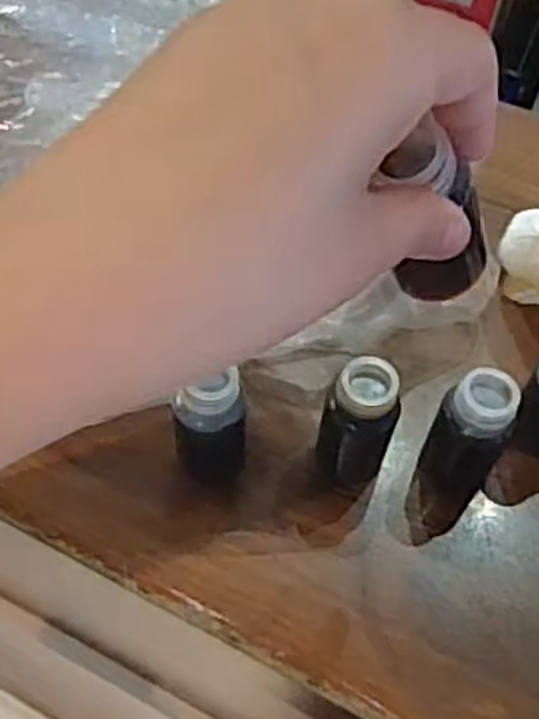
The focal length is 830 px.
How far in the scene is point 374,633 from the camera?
12.19 inches

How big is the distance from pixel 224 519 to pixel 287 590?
0.039m

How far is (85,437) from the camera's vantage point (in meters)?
0.345

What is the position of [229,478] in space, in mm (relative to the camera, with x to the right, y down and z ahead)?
(-17, 50, 345)

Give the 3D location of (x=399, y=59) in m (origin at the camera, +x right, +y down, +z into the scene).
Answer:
(0.023, -0.053, 0.149)

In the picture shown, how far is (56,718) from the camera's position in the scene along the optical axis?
1375 millimetres

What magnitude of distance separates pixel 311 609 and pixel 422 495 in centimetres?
6.8

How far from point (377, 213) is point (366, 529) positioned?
0.637 ft

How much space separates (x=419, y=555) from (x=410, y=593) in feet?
0.053

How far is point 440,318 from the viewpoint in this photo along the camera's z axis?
385mm

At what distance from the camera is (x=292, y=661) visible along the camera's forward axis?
300 mm

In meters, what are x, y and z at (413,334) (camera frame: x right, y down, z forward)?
(0.067, -0.011, 0.393)

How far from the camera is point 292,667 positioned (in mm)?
299

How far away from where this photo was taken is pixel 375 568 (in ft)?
1.067

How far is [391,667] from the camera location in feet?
0.995

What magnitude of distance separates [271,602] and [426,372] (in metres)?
0.130

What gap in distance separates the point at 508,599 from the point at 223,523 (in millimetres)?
114

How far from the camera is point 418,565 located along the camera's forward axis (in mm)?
326
